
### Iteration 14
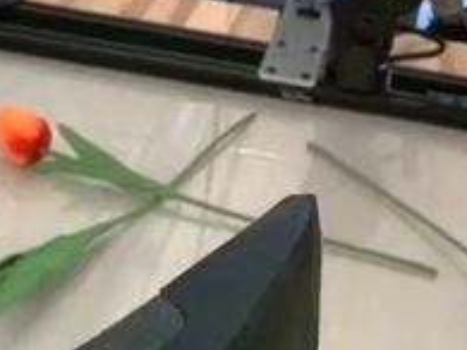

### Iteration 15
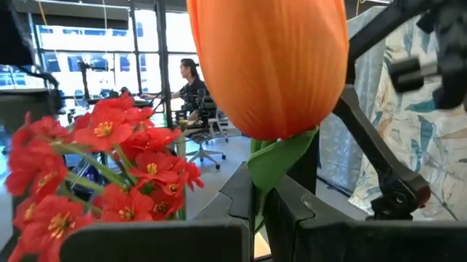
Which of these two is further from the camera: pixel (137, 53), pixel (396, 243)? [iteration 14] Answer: pixel (137, 53)
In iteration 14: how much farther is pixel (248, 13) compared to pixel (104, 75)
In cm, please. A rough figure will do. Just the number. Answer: 13
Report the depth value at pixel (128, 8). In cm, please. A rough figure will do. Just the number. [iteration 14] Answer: 79
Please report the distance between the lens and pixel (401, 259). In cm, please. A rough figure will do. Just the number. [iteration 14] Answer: 53
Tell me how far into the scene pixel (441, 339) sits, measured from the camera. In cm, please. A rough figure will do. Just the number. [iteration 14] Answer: 48
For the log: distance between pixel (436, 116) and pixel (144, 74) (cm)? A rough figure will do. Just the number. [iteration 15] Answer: 334
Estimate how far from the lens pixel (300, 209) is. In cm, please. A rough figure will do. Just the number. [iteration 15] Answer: 6
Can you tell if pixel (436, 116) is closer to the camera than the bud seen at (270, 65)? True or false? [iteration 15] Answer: false
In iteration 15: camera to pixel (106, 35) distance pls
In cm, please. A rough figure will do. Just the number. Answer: 333
